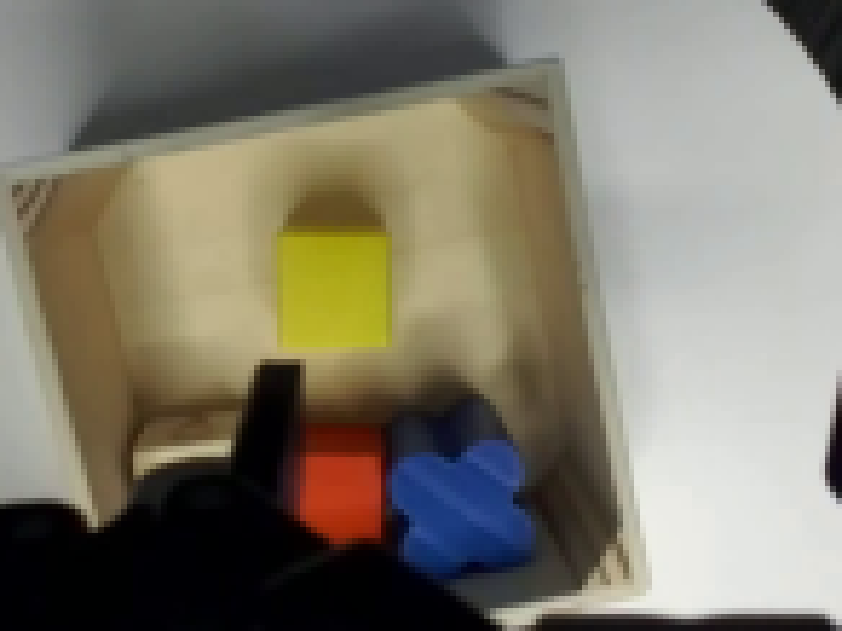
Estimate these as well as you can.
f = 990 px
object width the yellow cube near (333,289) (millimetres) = 30
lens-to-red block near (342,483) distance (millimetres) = 266
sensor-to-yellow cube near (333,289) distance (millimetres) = 259
